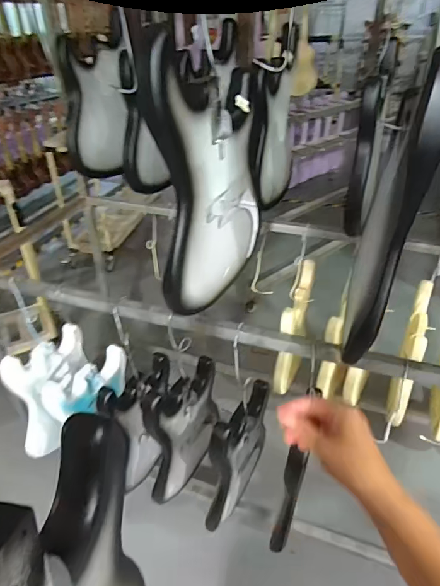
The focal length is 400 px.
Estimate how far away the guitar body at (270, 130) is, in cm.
112.9
